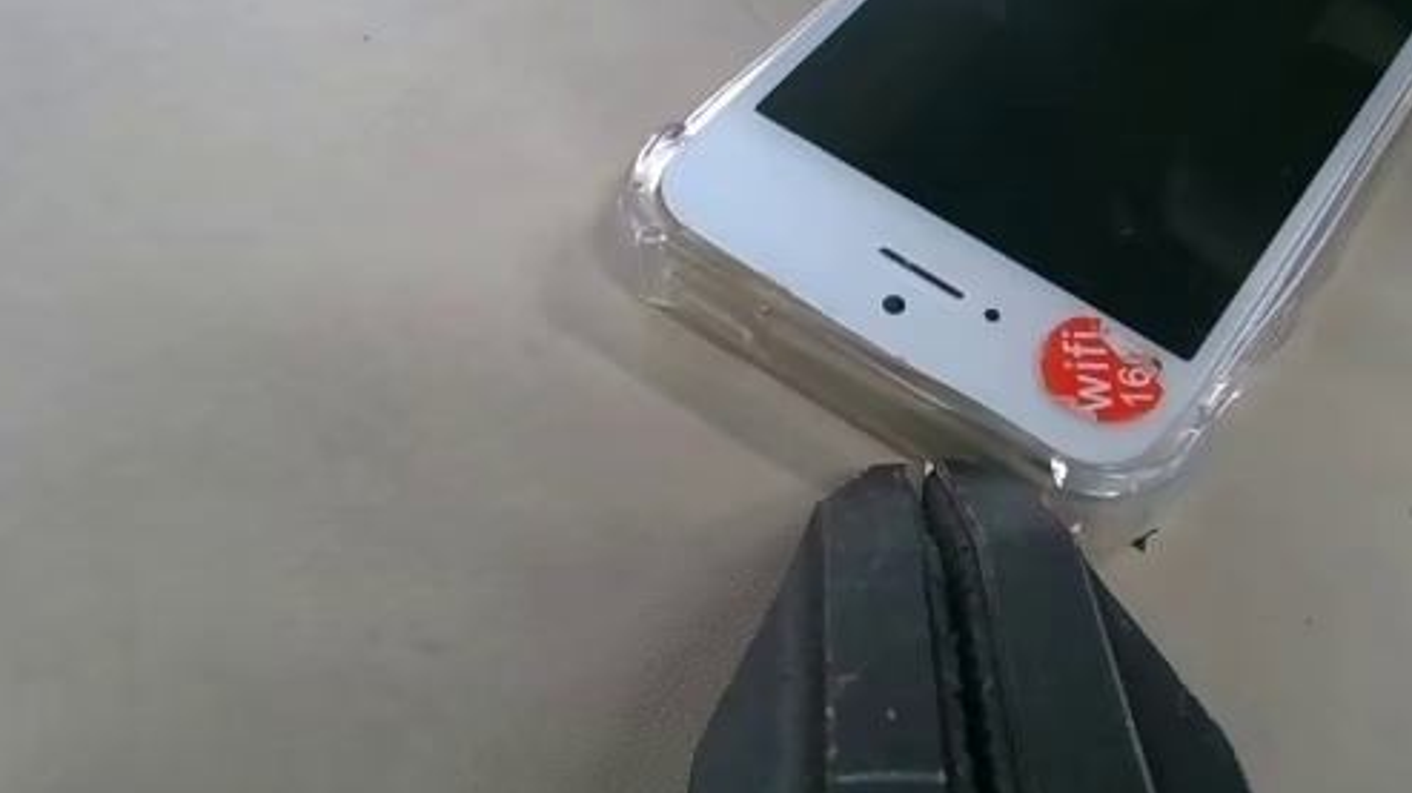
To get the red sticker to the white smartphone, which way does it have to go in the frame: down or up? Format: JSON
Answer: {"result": "up"}
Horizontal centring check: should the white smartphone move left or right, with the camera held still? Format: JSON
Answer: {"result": "left"}
